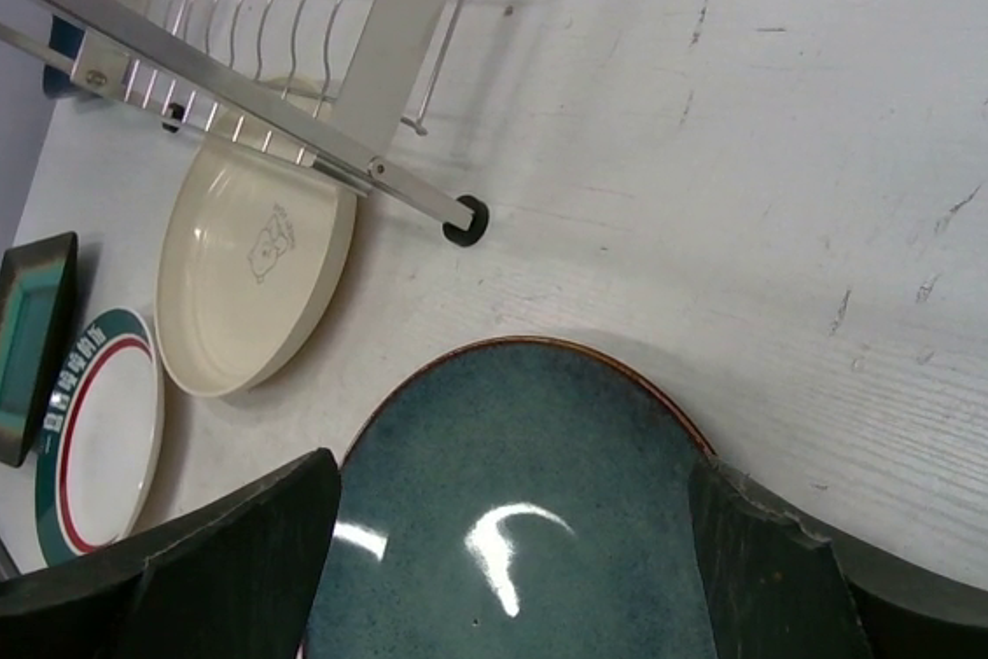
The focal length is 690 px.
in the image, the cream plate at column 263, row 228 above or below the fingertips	above
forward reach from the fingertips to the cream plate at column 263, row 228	27.4cm
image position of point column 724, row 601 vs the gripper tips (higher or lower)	lower
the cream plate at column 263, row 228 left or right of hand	left
